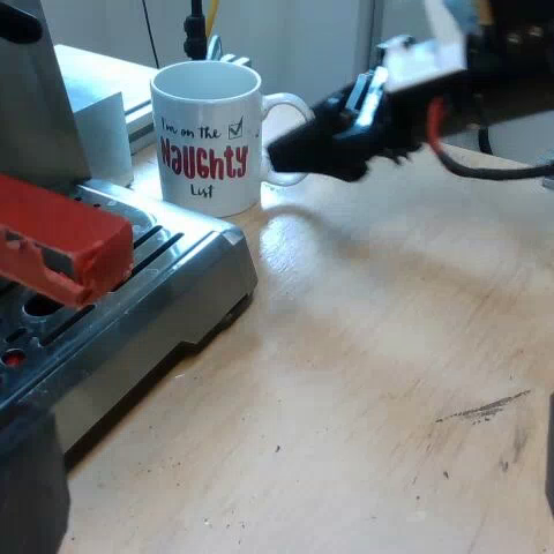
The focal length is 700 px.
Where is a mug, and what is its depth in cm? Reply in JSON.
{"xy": [206, 139], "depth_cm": 49.8}
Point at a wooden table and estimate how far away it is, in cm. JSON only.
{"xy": [404, 346], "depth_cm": 42.8}
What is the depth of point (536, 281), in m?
0.488
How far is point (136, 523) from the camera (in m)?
0.324
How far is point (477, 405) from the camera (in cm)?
39.0
